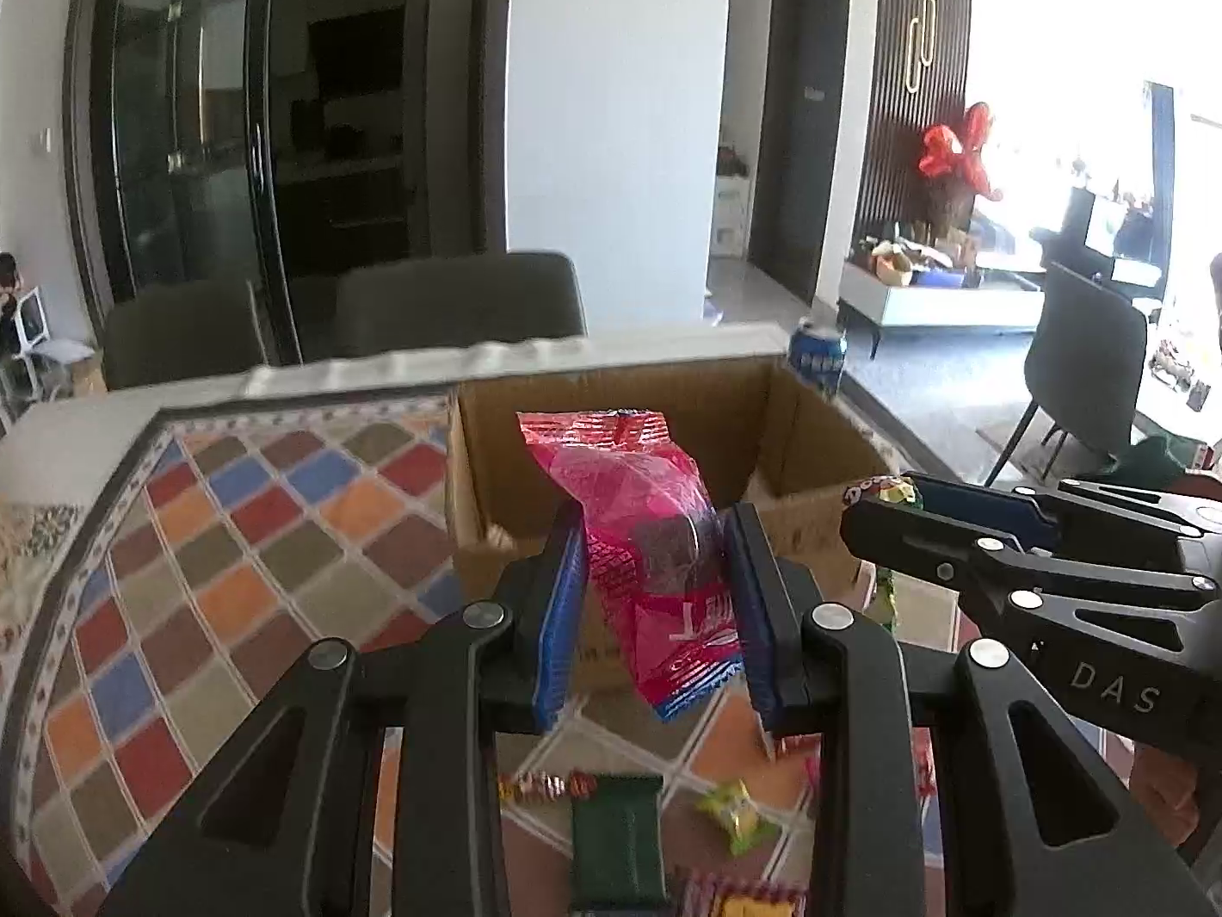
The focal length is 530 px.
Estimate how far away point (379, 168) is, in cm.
270.7
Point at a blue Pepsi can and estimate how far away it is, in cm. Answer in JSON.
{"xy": [817, 351], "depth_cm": 52.8}
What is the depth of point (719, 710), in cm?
28.6
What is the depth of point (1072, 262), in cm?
269.1
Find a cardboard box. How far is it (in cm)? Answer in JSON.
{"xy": [760, 433], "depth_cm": 40.3}
